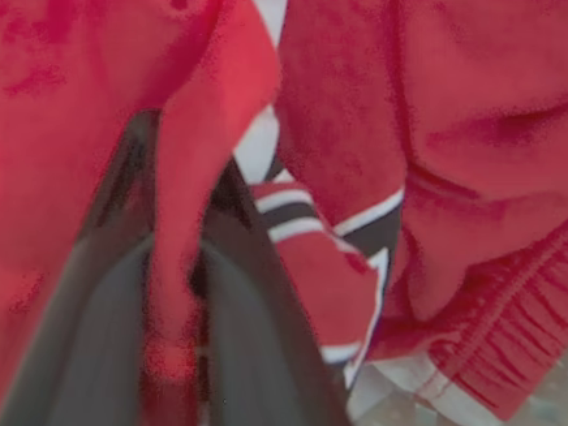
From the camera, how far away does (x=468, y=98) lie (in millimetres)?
128

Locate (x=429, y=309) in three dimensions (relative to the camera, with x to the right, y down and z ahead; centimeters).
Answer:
(3.1, 2.0, 15.2)

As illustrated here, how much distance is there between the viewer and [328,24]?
124 mm

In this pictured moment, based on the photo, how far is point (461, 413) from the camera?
0.562ft

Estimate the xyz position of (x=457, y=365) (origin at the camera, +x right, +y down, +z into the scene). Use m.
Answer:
(0.037, 0.032, 0.157)

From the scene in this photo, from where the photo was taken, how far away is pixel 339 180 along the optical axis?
0.425ft

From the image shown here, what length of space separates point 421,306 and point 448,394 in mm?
26

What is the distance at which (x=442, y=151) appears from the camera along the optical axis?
0.436 ft

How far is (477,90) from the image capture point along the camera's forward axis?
0.128m

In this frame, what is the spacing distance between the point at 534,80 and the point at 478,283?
4.9 centimetres

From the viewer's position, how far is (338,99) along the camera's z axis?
12.7cm

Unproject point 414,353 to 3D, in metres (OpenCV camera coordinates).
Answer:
(0.029, 0.031, 0.160)

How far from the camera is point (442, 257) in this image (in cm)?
14.4

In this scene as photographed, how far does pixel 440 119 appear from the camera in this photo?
129 mm
